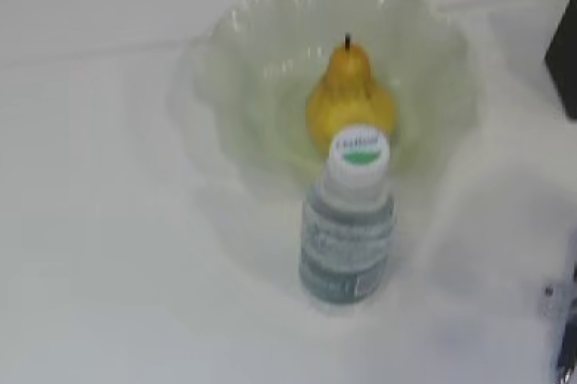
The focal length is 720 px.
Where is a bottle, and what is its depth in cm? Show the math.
Location: (349, 219)
Edge pixels: (302, 212), (395, 217)
Span in pixels = √((395 − 302)² + (217 − 212)²) = 93 px
Actual span ≈ 5.6 cm
Distance from the camera = focal length × actual span ÷ span in pixels = 720 × 5.6 ÷ 93 = 43.4 cm
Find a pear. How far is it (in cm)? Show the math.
Location: (349, 96)
Edge pixels: (306, 121), (375, 81)
Span in pixels = √((375 − 306)² + (121 − 81)²) = 80 px
Actual span ≈ 6.0 cm
Distance from the camera = focal length × actual span ÷ span in pixels = 720 × 6.0 ÷ 80 = 54.0 cm
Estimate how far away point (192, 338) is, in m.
0.531
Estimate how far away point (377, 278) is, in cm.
48.2
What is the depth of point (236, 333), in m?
0.531
